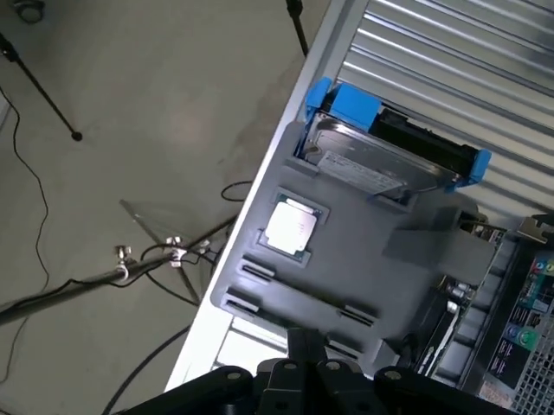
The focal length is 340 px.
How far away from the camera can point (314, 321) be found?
0.342m

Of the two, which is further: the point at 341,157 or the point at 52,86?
the point at 52,86

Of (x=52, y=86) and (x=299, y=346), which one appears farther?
(x=52, y=86)

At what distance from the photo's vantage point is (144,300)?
1200mm

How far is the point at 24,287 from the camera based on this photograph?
1.190 m

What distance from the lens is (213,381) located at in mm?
97

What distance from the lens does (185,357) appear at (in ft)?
1.143

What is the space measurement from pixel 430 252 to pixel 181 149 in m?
1.116

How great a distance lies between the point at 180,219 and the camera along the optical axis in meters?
1.206

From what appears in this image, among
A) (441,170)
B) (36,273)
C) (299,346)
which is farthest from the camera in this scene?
(36,273)

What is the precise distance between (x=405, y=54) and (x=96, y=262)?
118.5 cm

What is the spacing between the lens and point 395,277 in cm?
34.6

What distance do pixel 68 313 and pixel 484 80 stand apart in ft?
4.496

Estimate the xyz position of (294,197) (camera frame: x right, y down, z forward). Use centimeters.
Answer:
(1.8, -1.4, 33.8)

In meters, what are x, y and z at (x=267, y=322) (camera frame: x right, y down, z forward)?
(-0.008, 0.109, 0.331)

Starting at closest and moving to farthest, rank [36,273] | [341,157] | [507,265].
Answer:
[341,157] < [507,265] < [36,273]

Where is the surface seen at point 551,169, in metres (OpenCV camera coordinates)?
(0.293, -0.045, 0.358)

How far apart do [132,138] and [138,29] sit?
0.412m

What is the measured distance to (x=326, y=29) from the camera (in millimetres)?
364

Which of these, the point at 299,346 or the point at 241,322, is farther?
the point at 241,322

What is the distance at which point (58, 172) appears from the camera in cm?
121.3

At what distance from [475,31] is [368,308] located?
0.320 m

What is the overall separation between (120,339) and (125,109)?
32.46 inches
